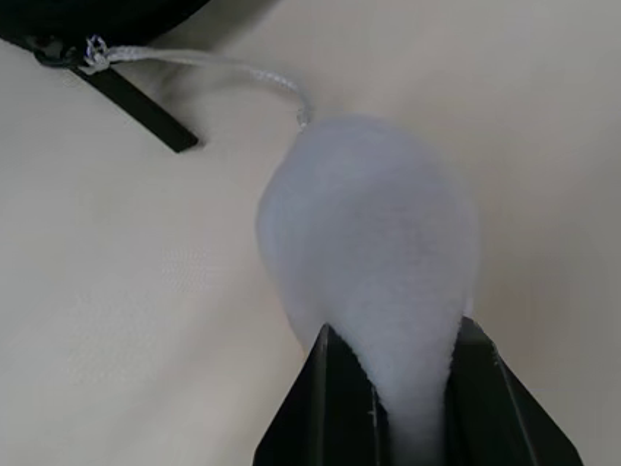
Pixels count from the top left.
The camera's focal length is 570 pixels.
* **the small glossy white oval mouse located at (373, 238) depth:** 8 cm
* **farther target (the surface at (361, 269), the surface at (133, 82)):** the surface at (133, 82)
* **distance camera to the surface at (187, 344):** 16 cm
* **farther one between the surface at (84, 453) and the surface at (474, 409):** the surface at (84, 453)
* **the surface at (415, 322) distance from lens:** 7 cm
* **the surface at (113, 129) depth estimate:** 17 cm
